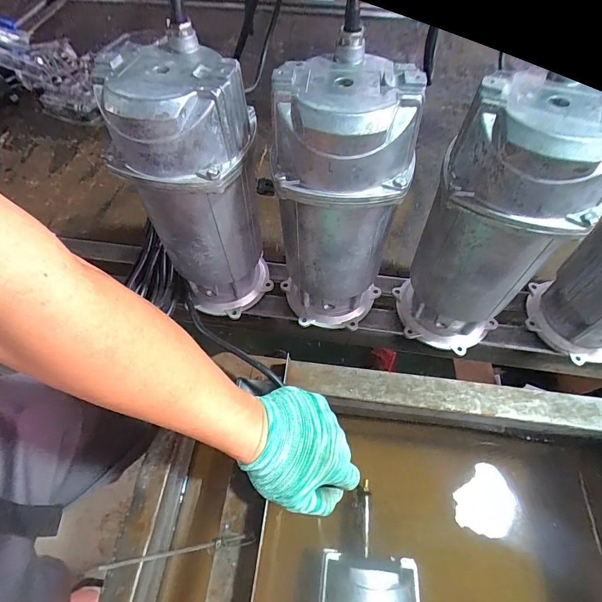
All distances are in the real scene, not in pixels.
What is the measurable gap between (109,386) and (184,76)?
0.251m

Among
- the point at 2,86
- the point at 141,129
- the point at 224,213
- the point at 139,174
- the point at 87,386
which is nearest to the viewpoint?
the point at 87,386

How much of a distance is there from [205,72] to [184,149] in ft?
0.209

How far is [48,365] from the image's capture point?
201 mm

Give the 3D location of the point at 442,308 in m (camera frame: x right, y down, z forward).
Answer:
(0.167, 0.009, 0.426)

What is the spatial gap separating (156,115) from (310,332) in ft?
1.109

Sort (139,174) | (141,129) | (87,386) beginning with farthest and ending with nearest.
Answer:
(139,174), (141,129), (87,386)

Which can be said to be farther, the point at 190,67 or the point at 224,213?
the point at 224,213

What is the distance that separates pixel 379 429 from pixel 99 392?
1.475ft

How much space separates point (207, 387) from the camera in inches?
11.03

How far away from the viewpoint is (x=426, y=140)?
2.516 feet

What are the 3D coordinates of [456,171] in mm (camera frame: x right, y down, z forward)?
(135, -112, 313)

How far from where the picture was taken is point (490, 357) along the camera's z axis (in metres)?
0.511

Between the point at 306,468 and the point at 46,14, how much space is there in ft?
4.886

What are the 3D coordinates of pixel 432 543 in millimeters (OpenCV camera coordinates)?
(190, 351, 521)

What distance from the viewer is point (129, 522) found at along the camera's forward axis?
1.259 feet

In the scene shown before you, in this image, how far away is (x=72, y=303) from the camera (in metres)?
0.188

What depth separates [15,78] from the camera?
0.825 metres

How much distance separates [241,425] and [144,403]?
0.313ft

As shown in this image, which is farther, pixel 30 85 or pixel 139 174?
pixel 30 85

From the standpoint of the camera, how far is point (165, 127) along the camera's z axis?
0.278 meters

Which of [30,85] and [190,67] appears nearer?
[190,67]

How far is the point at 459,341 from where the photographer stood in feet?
1.553
